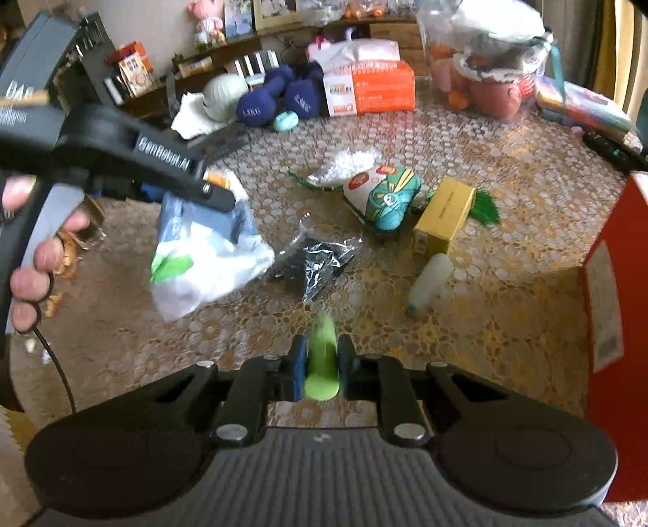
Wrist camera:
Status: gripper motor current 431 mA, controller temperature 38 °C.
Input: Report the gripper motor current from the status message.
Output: The gripper motor current is 431 mA.
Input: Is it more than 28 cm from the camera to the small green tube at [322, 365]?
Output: no
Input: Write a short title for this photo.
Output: Grippers over a cluttered patterned table
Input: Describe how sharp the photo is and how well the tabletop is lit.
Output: The photo is fairly sharp, and the tabletop is lit well enough to make out the objects on it.
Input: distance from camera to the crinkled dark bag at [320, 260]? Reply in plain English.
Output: I'd say 23.2 cm.
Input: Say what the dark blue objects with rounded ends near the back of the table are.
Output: They look like a pair of dumbbells.
